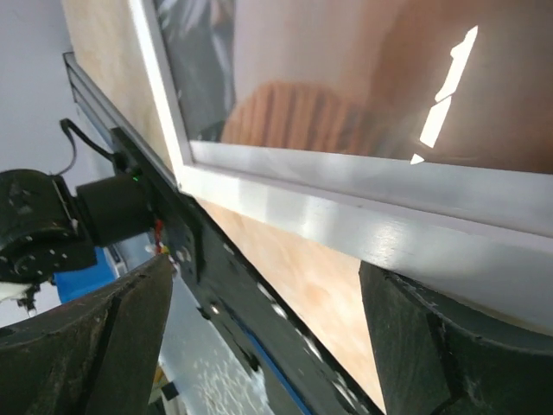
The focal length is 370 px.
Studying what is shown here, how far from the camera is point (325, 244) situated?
0.157 metres

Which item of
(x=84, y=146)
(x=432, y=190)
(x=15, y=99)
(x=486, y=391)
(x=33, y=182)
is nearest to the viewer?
(x=486, y=391)

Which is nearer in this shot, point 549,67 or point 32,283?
point 549,67

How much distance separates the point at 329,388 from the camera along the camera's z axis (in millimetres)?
217

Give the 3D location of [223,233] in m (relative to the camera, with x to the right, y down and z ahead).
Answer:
(-0.040, 0.019, 0.280)

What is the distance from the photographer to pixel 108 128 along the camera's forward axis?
454 millimetres

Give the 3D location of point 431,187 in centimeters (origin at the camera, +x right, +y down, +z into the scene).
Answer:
(4.9, -0.6, 11.7)

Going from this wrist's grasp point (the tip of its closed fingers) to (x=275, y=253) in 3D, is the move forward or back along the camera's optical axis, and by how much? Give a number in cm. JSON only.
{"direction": "forward", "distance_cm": 7.1}

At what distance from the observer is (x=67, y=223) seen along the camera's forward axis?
0.298m

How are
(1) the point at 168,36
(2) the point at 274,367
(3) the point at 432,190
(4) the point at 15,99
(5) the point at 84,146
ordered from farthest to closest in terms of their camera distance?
(5) the point at 84,146
(4) the point at 15,99
(2) the point at 274,367
(1) the point at 168,36
(3) the point at 432,190

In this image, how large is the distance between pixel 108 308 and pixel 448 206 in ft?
0.330

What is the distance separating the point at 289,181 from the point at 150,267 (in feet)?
0.259

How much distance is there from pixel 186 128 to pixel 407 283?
19.2 cm

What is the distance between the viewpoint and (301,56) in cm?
14.5

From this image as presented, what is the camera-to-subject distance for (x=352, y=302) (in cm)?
17.5

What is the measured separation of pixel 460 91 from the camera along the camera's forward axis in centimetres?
10.1

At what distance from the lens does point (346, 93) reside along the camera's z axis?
0.439ft

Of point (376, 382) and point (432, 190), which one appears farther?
point (376, 382)

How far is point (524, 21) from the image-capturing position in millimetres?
85

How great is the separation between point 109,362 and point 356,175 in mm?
101

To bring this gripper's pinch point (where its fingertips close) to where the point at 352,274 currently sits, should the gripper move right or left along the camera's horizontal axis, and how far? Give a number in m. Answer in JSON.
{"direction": "right", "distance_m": 0.038}

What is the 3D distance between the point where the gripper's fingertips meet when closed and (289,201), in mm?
34

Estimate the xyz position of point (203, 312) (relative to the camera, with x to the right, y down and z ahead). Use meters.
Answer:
(-0.070, 0.101, 0.358)

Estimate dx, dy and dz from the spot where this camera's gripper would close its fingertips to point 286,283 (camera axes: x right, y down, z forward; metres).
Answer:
(0.010, 0.023, 0.072)

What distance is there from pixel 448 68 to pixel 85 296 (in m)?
0.115

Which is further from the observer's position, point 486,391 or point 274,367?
point 274,367

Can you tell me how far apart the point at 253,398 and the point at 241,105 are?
26.1cm
